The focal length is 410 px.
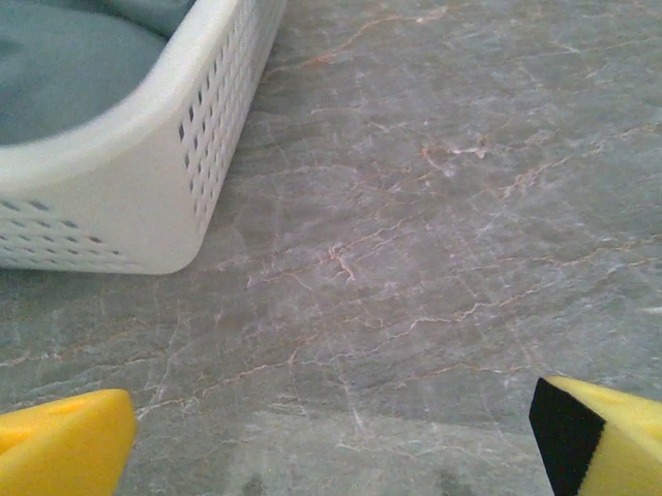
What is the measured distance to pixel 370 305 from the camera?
0.182 metres

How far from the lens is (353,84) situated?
28.5 cm

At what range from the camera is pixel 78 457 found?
0.075m

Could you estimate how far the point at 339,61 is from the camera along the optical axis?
0.304 meters

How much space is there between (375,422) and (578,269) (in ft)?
0.382

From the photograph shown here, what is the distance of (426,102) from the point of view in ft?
0.874

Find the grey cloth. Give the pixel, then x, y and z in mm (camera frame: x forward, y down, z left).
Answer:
(72,62), at (191, -89, 120)

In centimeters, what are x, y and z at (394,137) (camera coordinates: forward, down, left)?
(24.8, -6.8, -4.2)

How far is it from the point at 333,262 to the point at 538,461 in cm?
11.3

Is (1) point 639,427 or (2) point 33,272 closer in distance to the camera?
(1) point 639,427

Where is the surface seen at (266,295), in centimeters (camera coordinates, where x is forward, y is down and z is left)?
(19.0, 2.1, 2.8)

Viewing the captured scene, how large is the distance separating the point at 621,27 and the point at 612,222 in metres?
0.202

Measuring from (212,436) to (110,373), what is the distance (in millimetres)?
55

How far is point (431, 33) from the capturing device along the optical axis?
319 millimetres

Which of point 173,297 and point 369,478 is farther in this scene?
point 173,297

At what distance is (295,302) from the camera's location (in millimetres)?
186

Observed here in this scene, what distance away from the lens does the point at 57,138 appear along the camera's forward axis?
3.75 inches

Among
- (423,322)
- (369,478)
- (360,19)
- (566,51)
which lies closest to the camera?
(369,478)
